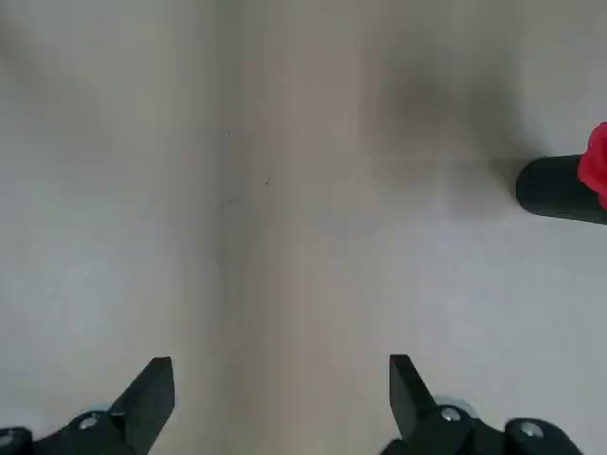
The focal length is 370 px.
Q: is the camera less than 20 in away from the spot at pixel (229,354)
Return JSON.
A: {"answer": false}
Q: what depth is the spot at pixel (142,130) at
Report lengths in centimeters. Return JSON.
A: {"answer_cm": 59.7}
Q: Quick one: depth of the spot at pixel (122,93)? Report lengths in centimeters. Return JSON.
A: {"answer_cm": 59.0}
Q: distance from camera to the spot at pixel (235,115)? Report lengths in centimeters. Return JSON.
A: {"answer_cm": 59.5}
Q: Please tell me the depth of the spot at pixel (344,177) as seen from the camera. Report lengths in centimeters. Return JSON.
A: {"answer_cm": 60.8}
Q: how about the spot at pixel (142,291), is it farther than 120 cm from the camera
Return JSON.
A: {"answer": false}
